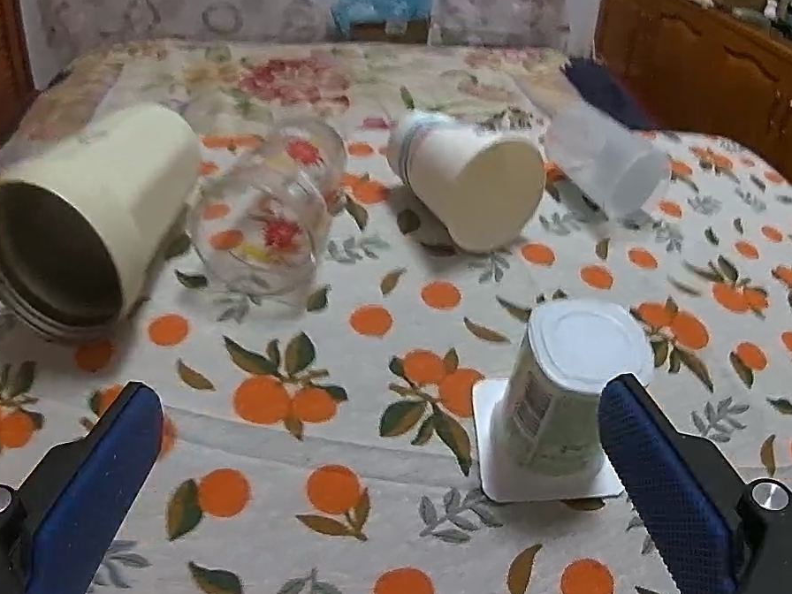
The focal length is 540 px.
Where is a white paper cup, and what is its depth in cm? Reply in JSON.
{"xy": [483, 182], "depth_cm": 29.0}
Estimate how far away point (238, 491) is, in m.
0.19
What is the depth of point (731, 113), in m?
1.45
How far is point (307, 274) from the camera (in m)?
0.27
